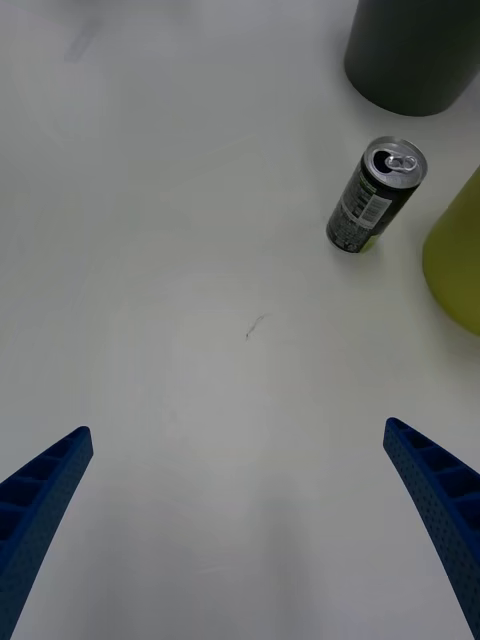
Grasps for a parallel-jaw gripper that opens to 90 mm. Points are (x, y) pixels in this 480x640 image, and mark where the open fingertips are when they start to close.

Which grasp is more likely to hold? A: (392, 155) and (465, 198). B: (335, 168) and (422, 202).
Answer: B

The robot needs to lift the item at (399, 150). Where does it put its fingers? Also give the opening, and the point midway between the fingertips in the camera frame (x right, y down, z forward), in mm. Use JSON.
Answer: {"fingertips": [[343, 161], [417, 208]], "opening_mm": 75, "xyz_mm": [124, -119, 337]}

